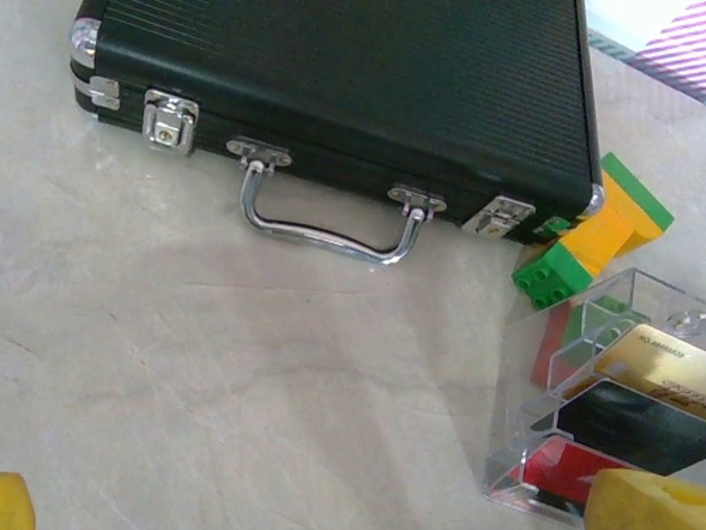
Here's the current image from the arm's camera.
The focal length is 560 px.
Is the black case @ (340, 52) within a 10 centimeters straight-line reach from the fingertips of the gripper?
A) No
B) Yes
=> A
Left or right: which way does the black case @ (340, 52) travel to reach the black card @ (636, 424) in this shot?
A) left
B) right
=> B
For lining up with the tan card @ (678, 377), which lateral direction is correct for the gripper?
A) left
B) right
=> B
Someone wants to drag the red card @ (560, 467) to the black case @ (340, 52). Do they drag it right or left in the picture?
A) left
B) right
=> A
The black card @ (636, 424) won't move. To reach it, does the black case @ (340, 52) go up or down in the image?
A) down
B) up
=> A
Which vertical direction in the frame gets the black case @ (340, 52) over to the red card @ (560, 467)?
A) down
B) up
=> A
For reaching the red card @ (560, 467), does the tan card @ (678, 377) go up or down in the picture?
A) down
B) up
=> A
